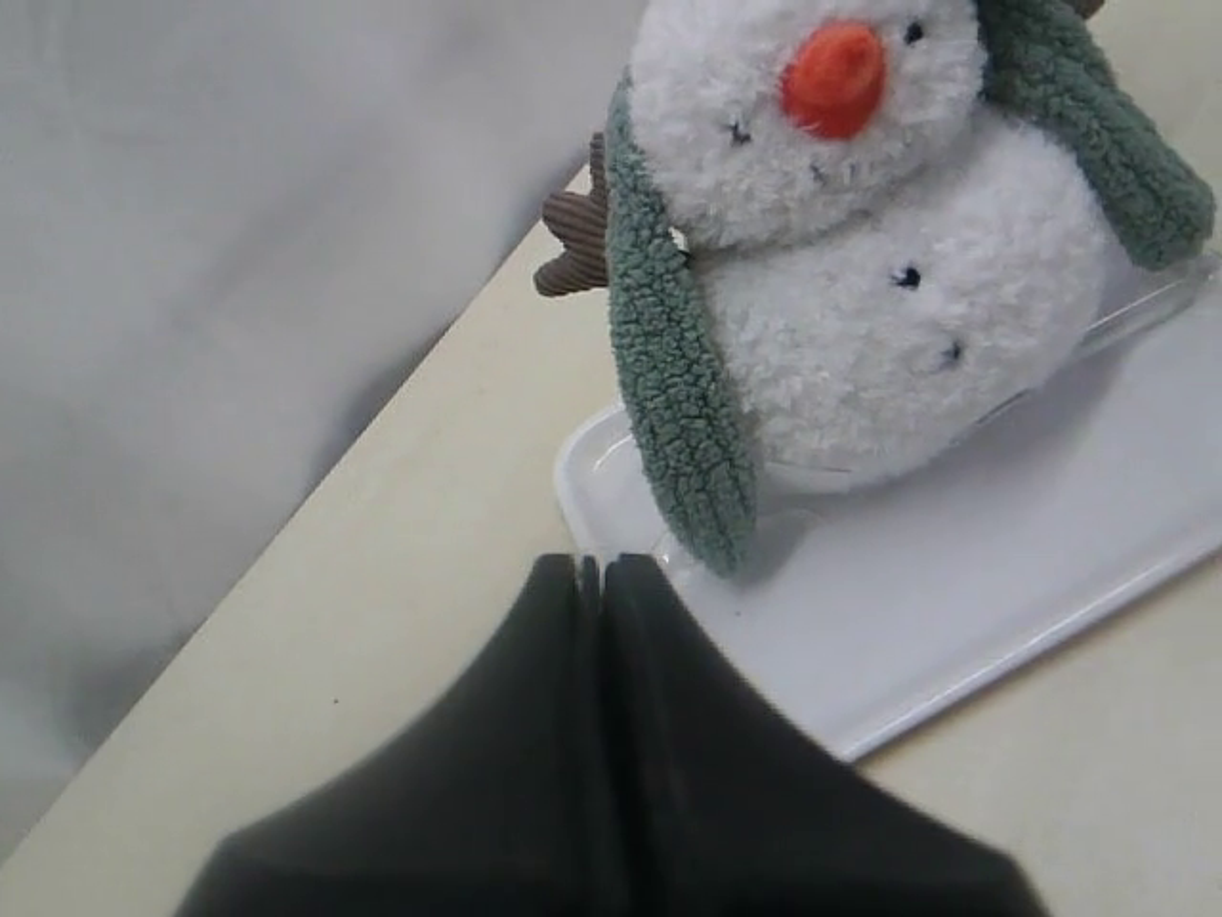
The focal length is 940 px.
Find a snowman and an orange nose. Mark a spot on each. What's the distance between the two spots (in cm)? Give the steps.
Snowman: at (863, 205), depth: about 29.5 cm
Orange nose: at (833, 81), depth: about 26.9 cm
Difference in the image plane: about 3.3 cm
Depth difference = 29.5 - 26.9 = 2.6 cm
Total distance = sqrt(difference in the image plane^2 + depth difference^2) = sqrt(3.3^2 + 2.6^2) = 4.2 cm
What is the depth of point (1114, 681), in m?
0.282
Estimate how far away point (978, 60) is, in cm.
29.0
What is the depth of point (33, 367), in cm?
40.1
